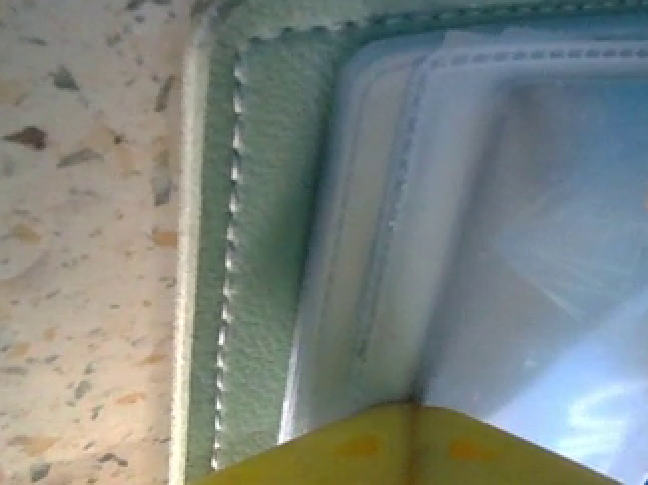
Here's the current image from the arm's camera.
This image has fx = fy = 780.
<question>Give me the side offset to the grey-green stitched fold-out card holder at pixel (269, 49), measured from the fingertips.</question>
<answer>Should be 1.1 centimeters left.</answer>
